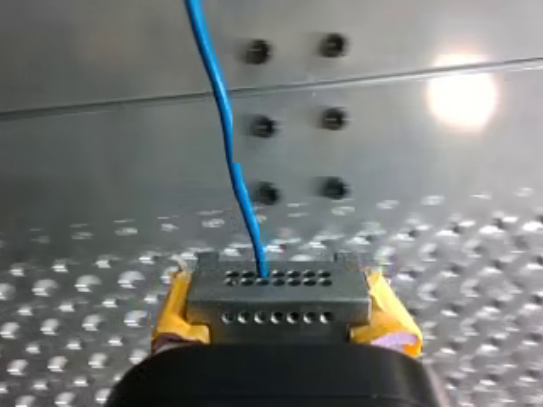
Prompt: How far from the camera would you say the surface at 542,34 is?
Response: ~21.4 centimeters

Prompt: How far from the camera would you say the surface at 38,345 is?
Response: ~24.4 centimeters

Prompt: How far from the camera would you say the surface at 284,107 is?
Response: ~22.0 centimeters

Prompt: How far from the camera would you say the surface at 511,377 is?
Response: ~25.1 centimeters

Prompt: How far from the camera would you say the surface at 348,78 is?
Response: ~21.7 centimeters

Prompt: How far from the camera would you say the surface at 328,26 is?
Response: ~21.2 centimeters

